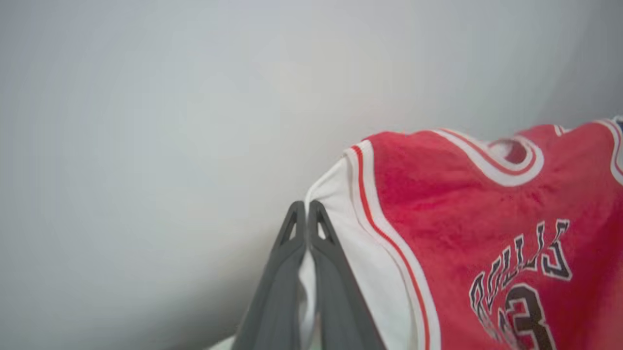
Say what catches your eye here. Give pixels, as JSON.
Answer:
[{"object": "black number", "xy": [528, 318]}]

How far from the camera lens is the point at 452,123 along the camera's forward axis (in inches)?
11.80
